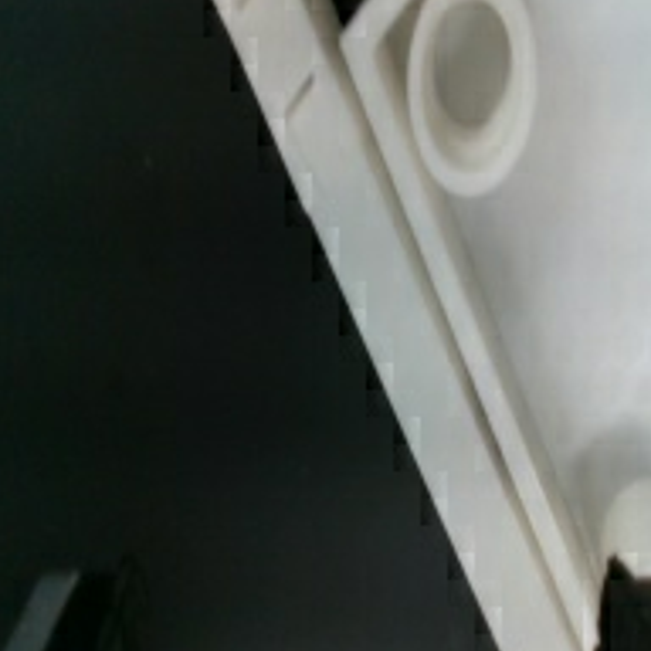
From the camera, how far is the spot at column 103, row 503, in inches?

The camera is 9.6 in from the spot at column 103, row 503.

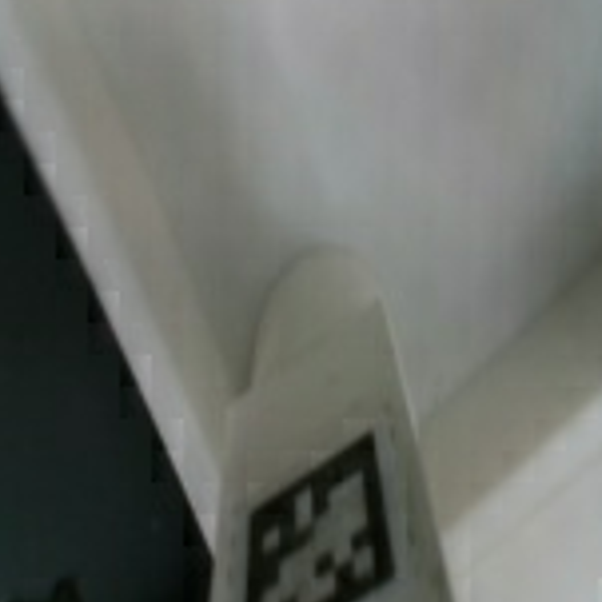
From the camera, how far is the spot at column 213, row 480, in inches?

The camera is 4.7 in from the spot at column 213, row 480.

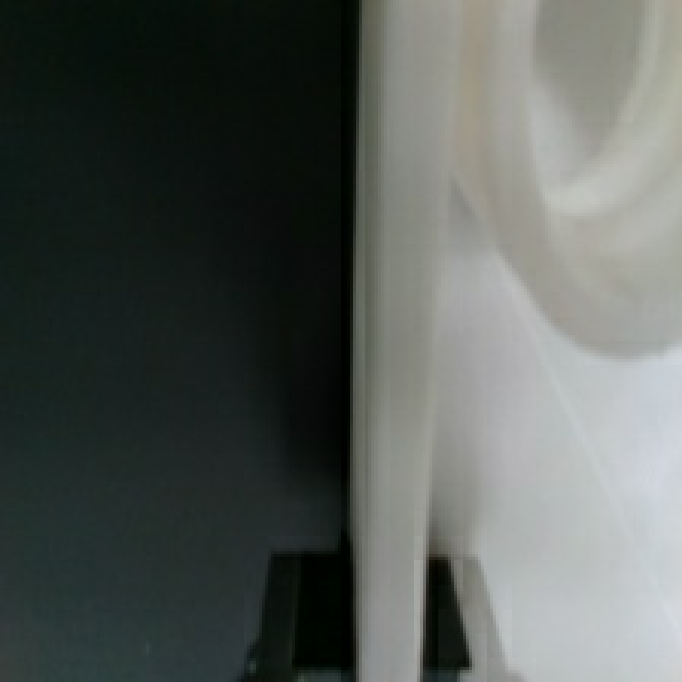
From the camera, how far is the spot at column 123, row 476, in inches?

The camera is 4.1 in from the spot at column 123, row 476.

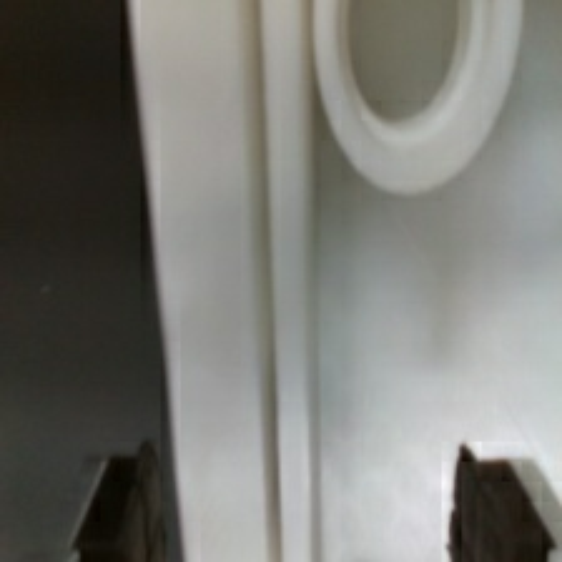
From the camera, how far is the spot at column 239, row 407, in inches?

The camera is 3.3 in from the spot at column 239, row 407.

